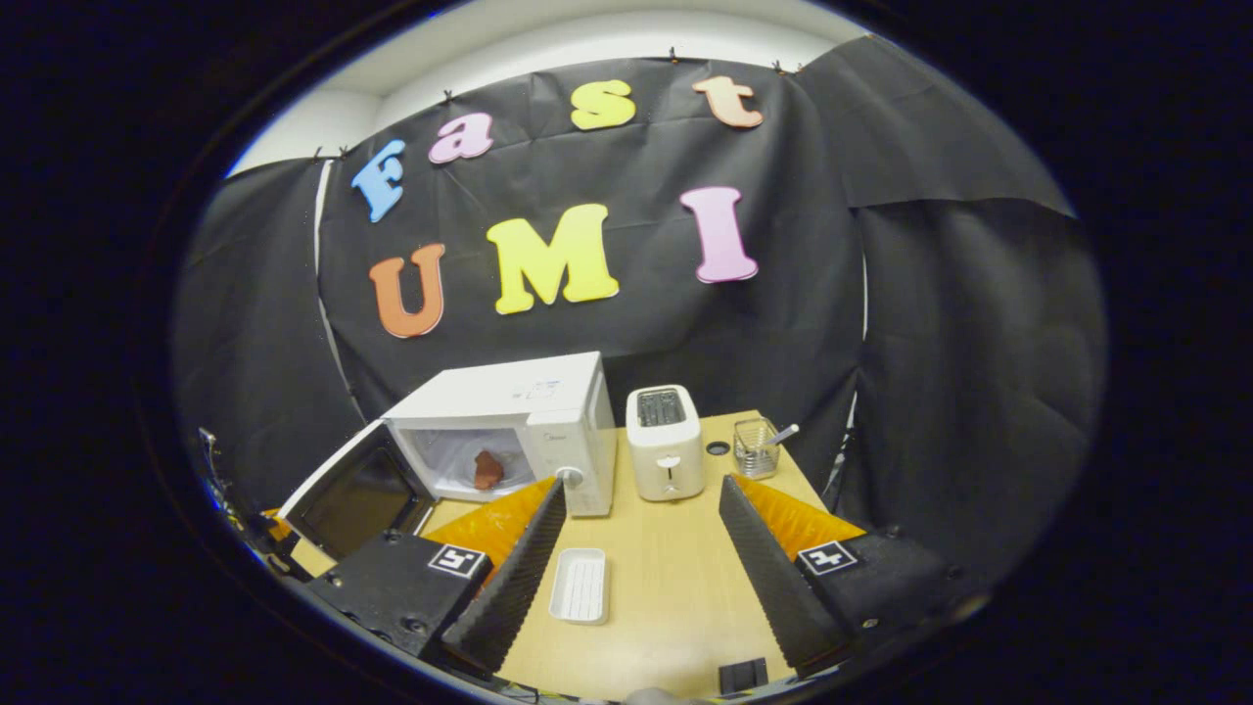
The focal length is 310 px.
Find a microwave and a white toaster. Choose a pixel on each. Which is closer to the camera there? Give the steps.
Microwave: pixel (524, 412), depth ≈ 43.1 cm
White toaster: pixel (663, 422), depth ≈ 51.5 cm
Comparison: 43.1 < 51.5
Closer to the camera: microwave
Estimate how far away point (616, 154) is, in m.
0.714
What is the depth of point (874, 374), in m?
0.688
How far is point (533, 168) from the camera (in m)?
0.732
